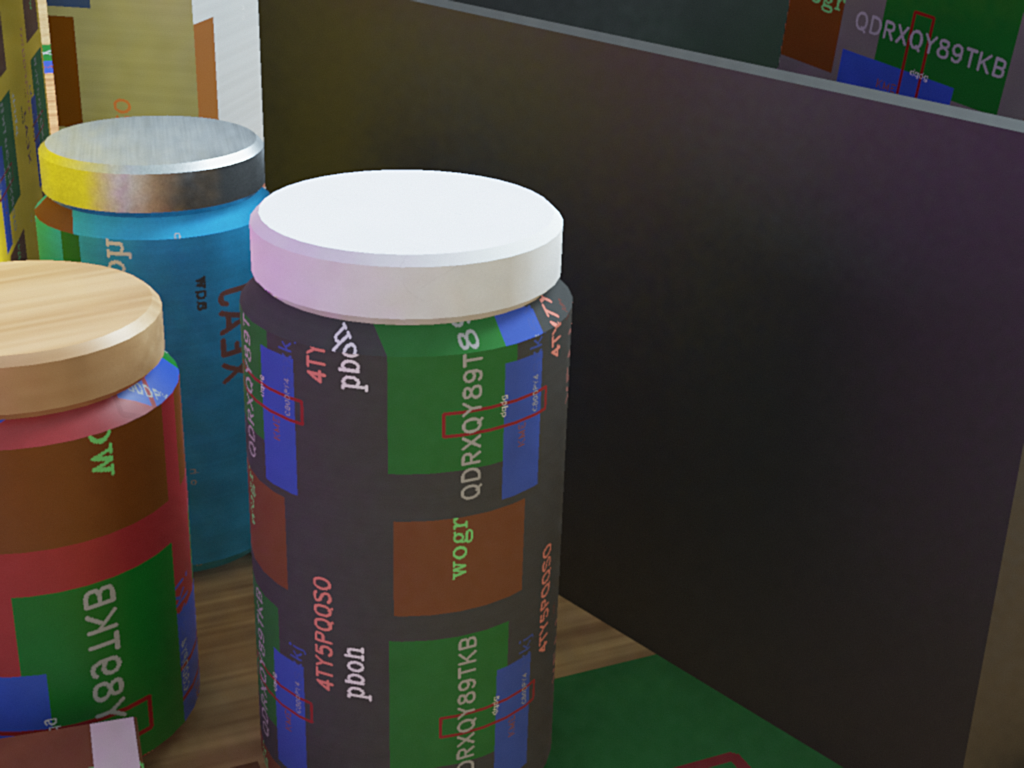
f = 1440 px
[INFO] nearer the camera, the jar at (405, 469) or the spot at pixel (223, 535): the jar at (405, 469)
[INFO] camera-to-spot at pixel (37, 699) distance: 33.8 cm
[INFO] spatial distance the spot at pixel (419, 190) to the jar at (405, 469): 6.9 cm
[INFO] the spot at pixel (805, 34) depth estimate: 54.7 cm
[INFO] est. distance the spot at pixel (805, 34) to the spot at pixel (465, 503): 31.2 cm
[INFO] shallower of the spot at pixel (419, 190) and the spot at pixel (538, 114): the spot at pixel (419, 190)
[INFO] estimated 3D distance, the spot at pixel (223, 535) to the spot at pixel (48, 61): 85.6 cm
[INFO] farther from lens, the spot at pixel (48, 61) or the spot at pixel (465, 503): the spot at pixel (48, 61)
